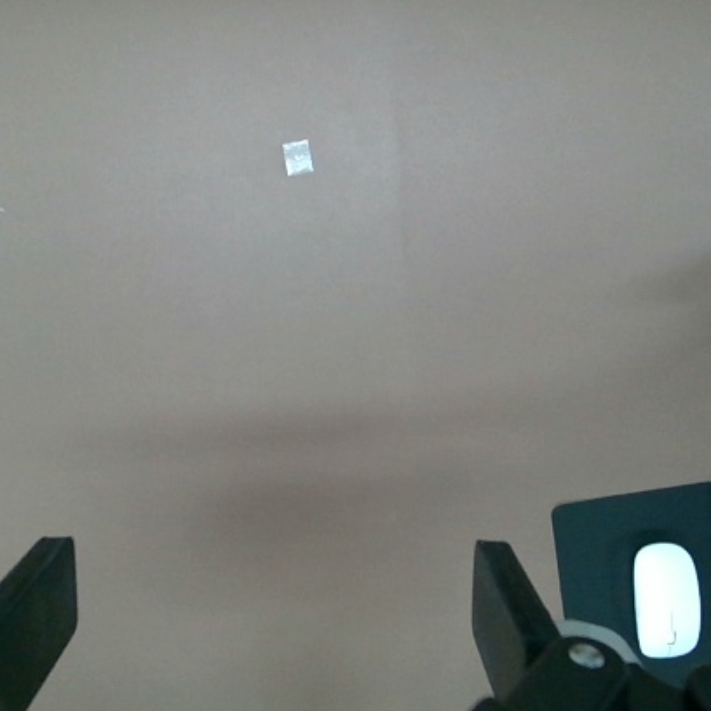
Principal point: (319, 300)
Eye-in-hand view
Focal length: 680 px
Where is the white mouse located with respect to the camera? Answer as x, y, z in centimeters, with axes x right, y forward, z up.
(32.9, 63.0, -27.3)
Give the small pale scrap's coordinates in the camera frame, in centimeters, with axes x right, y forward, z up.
(-2.0, 62.1, 13.6)
